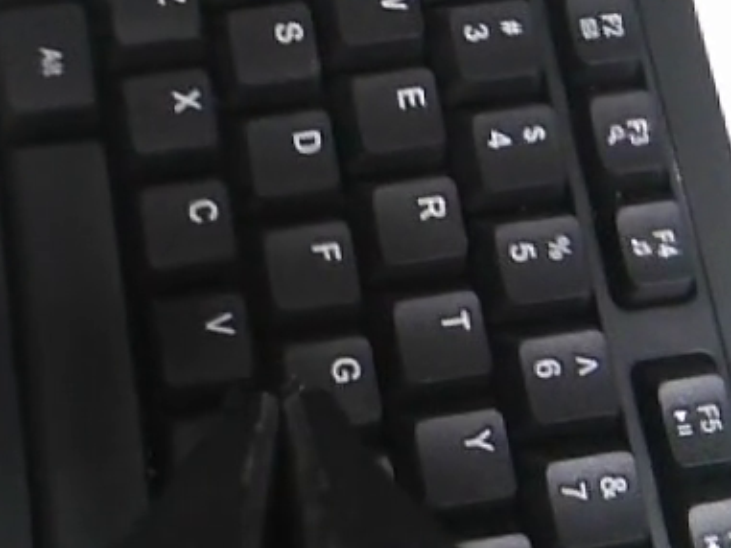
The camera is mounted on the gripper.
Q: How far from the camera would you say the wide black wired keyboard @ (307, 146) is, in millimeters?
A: 156
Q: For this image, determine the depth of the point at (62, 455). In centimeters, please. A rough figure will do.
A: 14
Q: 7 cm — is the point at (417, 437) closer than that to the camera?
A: No
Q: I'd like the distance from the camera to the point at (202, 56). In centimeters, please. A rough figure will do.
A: 16
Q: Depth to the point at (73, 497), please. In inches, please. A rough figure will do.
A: 6
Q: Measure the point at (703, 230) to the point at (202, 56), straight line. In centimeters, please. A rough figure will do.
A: 9
